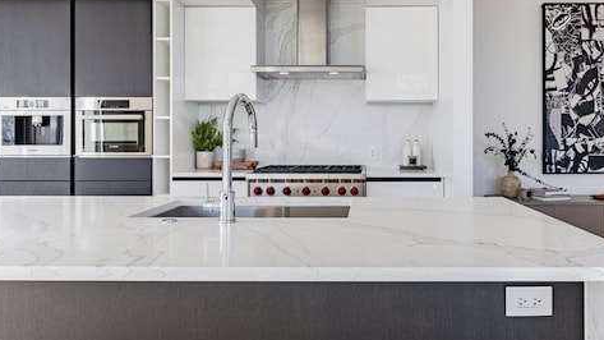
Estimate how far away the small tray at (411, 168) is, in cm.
435.5
